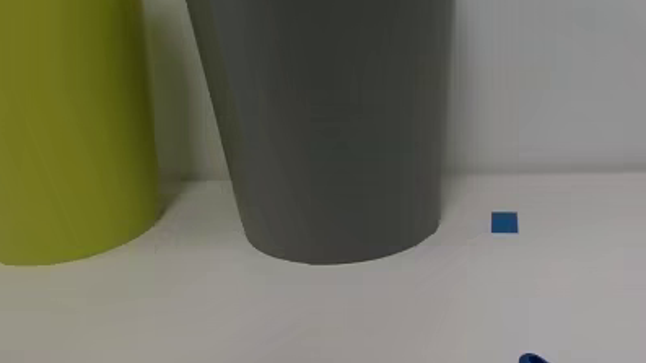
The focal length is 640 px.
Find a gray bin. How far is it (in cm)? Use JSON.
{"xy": [326, 69], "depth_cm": 38.4}
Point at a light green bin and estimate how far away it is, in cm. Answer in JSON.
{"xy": [39, 98], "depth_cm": 44.9}
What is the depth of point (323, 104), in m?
0.395
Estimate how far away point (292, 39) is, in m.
0.378
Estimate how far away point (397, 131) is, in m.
0.408
